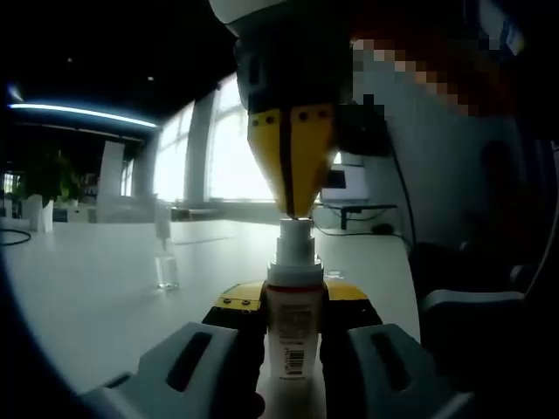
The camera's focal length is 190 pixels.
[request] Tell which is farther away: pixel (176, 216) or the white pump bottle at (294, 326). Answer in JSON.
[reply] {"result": "pixel (176, 216)"}
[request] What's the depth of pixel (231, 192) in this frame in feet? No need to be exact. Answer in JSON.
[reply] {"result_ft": 7}
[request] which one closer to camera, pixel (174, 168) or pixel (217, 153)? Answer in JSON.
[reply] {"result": "pixel (217, 153)"}
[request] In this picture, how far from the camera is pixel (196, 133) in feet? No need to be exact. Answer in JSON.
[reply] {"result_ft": 8}
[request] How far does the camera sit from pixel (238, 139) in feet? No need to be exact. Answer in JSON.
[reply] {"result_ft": 7}
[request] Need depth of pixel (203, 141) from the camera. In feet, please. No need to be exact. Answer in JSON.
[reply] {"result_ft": 8}
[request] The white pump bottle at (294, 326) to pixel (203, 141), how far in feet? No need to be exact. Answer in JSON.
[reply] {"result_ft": 9}
